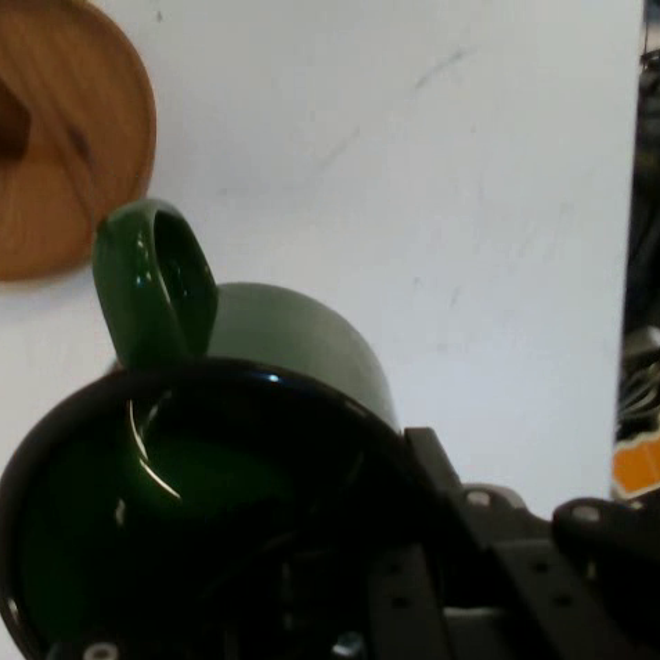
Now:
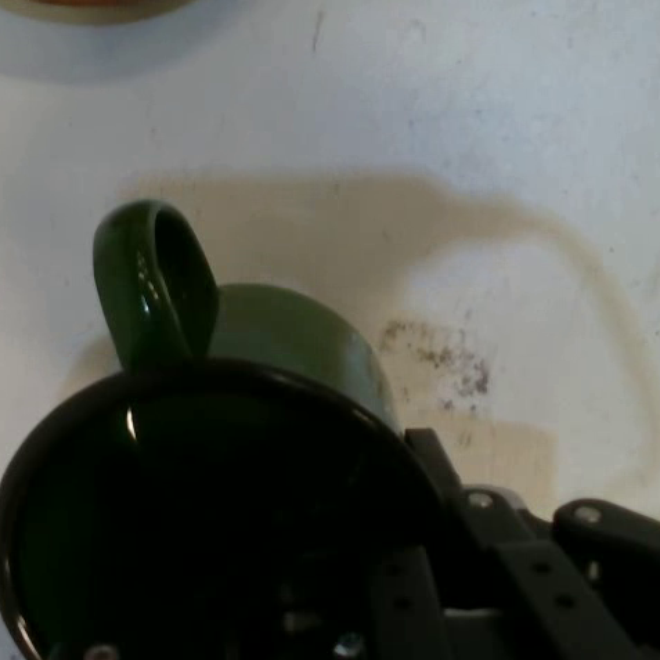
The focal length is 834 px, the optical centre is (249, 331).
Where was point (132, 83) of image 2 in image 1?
[18, 323]
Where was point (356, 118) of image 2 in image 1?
hidden
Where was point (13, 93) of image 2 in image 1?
out of view
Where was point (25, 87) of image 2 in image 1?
out of view
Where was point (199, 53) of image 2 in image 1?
[59, 306]
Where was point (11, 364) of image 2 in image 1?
out of view
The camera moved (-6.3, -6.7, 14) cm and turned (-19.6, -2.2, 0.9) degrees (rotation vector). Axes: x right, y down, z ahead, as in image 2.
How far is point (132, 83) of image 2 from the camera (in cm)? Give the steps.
In image 1: (18, 323)
Lens distortion: small
Without the rotation = (18, 323) rotated by (19.6, 2.2, -0.9) degrees = (36, 30)
Parallax in x = 36 - 132 = -96 px
Pixels from centre = 36 - 249 = -213 px
Depth = (focal length * move right - pixels from centre * move ahead) / parallax = (834 * (-6.3) - (-213) * 14) / (-96) = (-5254.2 - (-2982)) / (-96) = -2272.2 / (-96) = 23.7 cm
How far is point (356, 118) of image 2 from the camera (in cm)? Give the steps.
In image 1: hidden, so can't triangulate
Depth ~ 23.4 cm
